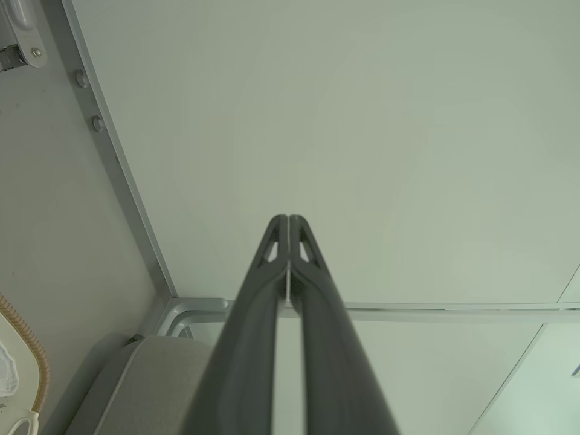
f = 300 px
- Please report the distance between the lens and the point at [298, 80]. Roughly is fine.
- 54 centimetres
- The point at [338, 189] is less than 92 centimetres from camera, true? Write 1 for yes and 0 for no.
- 1
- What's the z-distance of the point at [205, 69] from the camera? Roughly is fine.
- 54 centimetres
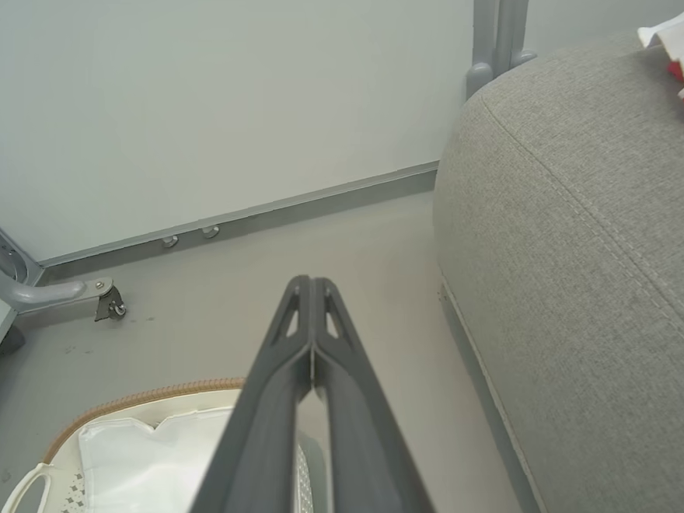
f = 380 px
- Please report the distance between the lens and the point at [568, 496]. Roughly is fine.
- 26 centimetres
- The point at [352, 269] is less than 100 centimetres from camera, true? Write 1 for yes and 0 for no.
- 1
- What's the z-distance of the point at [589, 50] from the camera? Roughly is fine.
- 33 centimetres
